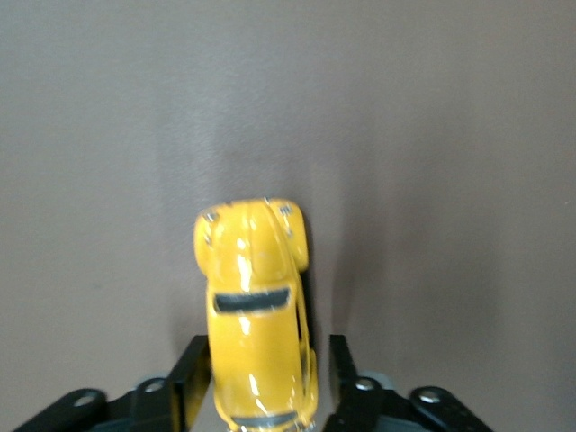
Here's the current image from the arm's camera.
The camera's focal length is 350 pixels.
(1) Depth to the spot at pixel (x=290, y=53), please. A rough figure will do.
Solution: 16cm
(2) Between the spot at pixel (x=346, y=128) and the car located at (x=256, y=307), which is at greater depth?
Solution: the spot at pixel (x=346, y=128)
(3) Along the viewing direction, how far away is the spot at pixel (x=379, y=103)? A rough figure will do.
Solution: 16cm
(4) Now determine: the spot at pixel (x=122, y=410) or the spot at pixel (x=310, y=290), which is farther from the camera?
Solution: the spot at pixel (x=310, y=290)
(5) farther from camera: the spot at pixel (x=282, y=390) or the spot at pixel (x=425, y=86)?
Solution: the spot at pixel (x=425, y=86)
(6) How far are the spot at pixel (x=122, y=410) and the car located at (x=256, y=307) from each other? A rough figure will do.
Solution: 5cm
